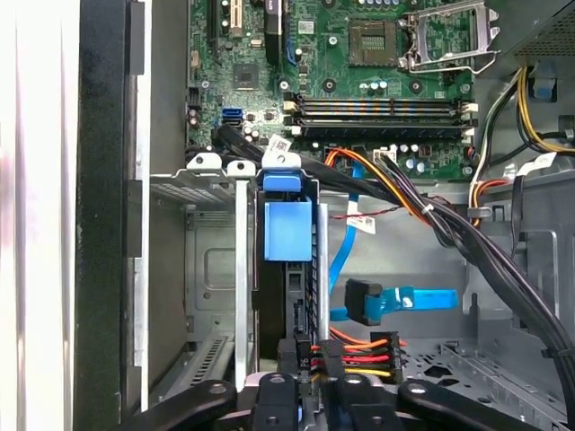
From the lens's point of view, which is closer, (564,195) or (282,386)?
(282,386)

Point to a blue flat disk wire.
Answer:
[404,299]

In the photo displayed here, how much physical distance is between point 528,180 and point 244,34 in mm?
247

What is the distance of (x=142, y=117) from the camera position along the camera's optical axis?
0.489ft

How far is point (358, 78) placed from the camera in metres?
0.306

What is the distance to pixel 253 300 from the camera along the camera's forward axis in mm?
162

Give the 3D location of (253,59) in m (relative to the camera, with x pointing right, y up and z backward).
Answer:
(-0.027, 0.137, -0.304)

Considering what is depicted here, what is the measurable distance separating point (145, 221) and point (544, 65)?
340 mm

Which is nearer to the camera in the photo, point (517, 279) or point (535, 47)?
point (517, 279)

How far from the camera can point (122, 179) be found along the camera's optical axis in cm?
14.2

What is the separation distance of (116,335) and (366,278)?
0.226 metres

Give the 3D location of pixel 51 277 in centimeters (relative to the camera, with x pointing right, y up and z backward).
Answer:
(-20.7, -5.1, -31.4)

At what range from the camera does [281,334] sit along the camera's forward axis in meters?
0.162

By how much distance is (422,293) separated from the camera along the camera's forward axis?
7.46 inches

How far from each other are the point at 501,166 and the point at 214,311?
285 millimetres

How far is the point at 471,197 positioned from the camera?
0.955 ft

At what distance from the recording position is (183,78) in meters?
0.288

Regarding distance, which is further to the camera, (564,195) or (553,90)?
(553,90)
